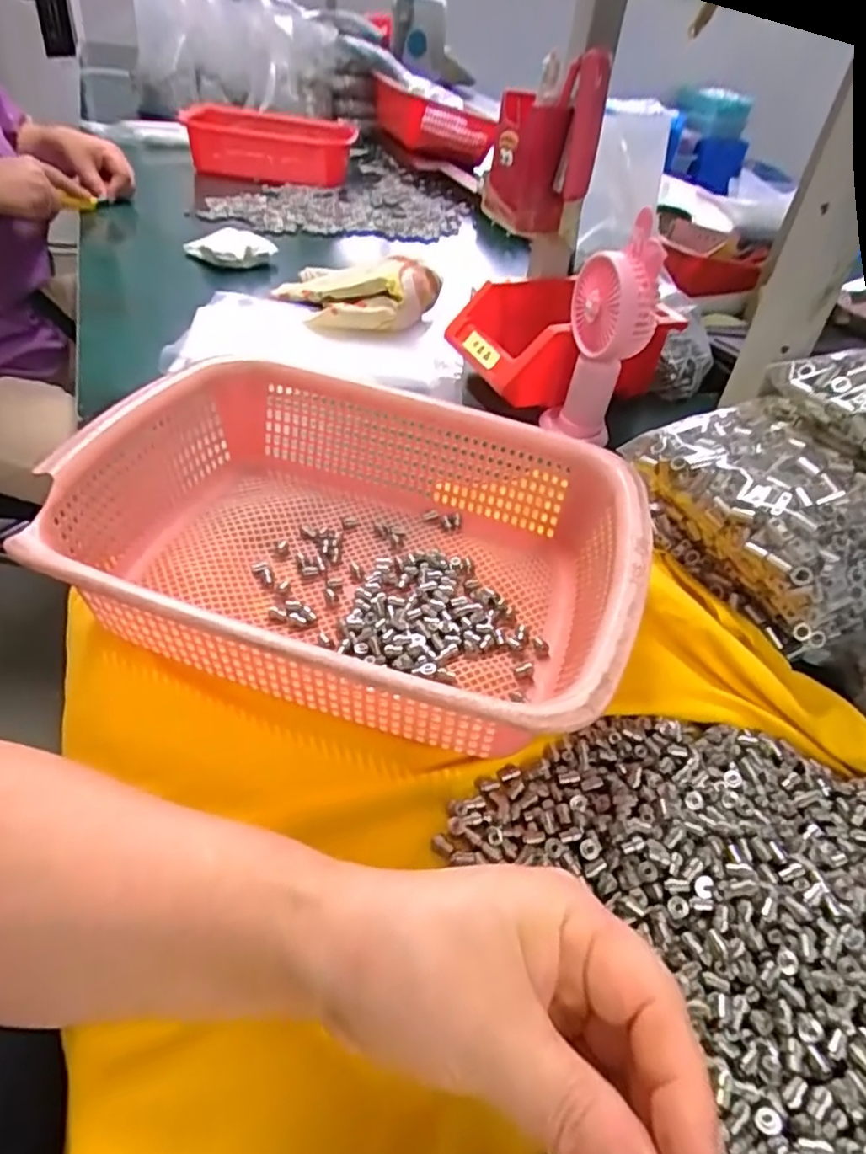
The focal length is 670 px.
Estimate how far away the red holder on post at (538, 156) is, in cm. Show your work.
Edges: (586, 51), (547, 235)
Actual size ≈ 16.7 cm
Size in pixels = sqrt((586 - 547)^2 + (235 - 51)^2) = 188 px
Depth = focal length * actual size / size in pixels = 670 * 16.7 / 188 = 59.5 cm
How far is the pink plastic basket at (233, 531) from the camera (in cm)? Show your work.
Edges: (52, 453), (637, 637)
Actual size ≈ 33.8 cm
Size in pixels = sqrt((637 - 52)^2 + (637 - 453)^2) = 613 px
Depth = focal length * actual size / size in pixels = 670 * 33.8 / 613 = 36.9 cm
